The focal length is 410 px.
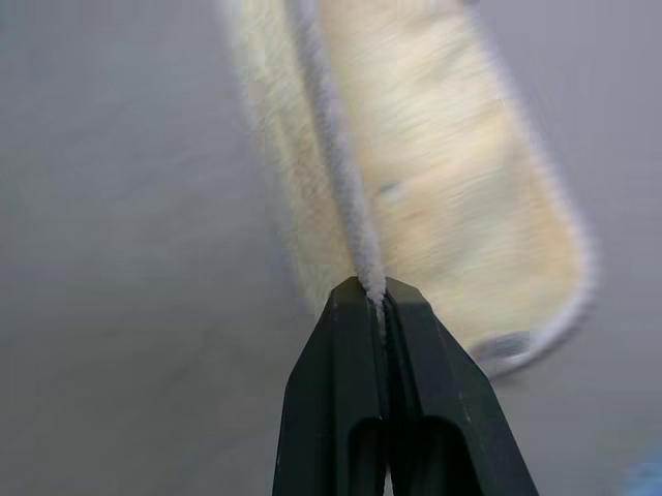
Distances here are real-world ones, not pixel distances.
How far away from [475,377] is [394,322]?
0.64 inches

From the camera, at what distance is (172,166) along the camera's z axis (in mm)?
184

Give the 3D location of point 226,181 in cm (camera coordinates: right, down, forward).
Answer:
(-4.5, -3.0, 18.4)

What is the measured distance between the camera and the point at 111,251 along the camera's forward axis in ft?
0.55

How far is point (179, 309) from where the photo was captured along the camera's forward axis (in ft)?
0.54

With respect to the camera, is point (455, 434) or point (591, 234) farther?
point (591, 234)

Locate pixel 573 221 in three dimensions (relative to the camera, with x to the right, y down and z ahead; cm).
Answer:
(13.0, -1.4, 21.2)

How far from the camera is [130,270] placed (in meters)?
0.17

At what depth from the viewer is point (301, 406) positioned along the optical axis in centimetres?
6.3

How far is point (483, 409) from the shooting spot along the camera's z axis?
0.06 metres

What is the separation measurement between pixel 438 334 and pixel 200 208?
135 mm

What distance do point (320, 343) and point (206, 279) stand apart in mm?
109

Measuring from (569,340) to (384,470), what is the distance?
0.17 meters

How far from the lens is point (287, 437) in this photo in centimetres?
6.0

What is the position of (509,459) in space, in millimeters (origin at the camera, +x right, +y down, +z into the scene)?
(25, 29, 56)

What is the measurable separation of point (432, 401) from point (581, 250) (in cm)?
18.9

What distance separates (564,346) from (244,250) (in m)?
0.15

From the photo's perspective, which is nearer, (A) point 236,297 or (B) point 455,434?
(B) point 455,434

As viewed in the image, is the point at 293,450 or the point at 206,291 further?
the point at 206,291

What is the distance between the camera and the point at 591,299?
202 millimetres

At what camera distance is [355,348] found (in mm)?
69
